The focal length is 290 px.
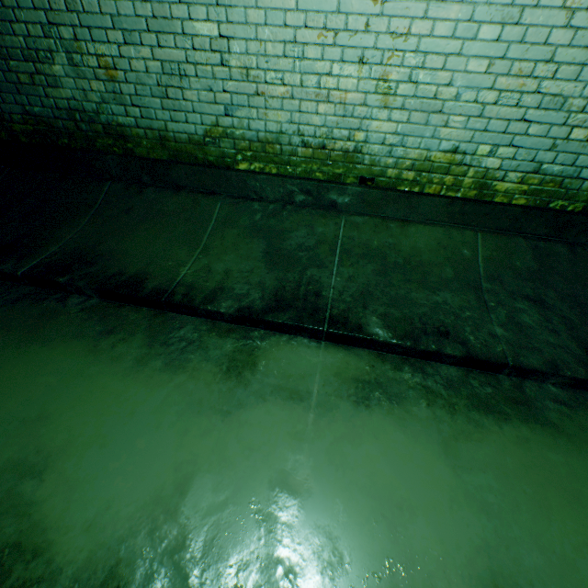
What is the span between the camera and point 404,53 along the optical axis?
224 cm

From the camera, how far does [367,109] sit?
2496mm

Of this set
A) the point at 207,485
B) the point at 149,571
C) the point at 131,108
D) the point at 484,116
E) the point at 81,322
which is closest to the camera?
the point at 149,571

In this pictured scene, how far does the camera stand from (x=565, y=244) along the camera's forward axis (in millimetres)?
2652

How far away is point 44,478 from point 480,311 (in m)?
2.90

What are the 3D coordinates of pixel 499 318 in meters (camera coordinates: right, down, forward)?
(1.59, 0.19, 2.28)

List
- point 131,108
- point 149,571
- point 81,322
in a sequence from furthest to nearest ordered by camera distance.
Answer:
1. point 131,108
2. point 81,322
3. point 149,571

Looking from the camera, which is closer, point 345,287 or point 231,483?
point 231,483

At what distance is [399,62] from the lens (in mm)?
2273

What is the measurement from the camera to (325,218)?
9.39ft

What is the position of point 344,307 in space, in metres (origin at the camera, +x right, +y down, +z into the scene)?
(0.39, 0.10, 2.29)

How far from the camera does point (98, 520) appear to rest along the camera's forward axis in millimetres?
1273

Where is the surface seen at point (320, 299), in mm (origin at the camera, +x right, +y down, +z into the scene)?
(209, 40, 2348)

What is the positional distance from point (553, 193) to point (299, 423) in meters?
2.94

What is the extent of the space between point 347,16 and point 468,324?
8.07 feet

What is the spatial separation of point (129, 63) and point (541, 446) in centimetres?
421

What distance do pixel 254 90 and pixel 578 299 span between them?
3256 mm

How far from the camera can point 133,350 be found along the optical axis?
2.00m

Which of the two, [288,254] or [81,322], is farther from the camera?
[288,254]

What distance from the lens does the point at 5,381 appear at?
176 cm

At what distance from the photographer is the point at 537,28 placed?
6.63ft

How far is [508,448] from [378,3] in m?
3.03

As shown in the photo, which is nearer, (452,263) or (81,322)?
(81,322)
